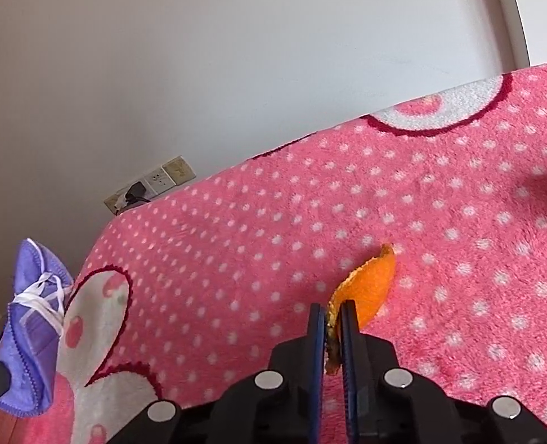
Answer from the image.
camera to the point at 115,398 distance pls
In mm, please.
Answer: Roughly 202 millimetres.
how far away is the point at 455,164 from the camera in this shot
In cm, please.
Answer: Roughly 17.2 centimetres.
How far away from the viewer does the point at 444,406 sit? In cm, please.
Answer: Roughly 6.2 centimetres.
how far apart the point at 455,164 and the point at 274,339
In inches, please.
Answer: Roughly 5.3 inches.
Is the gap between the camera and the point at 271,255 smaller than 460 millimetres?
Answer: Yes.
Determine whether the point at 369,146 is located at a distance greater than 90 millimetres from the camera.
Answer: Yes.
